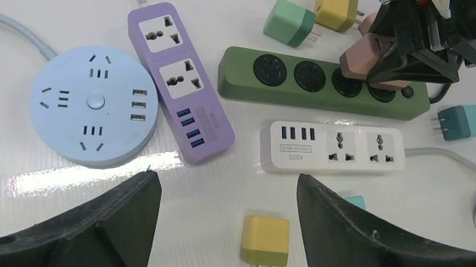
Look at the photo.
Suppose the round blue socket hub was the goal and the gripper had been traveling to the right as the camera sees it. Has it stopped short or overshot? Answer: Overshot
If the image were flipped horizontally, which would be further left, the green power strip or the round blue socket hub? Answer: The green power strip
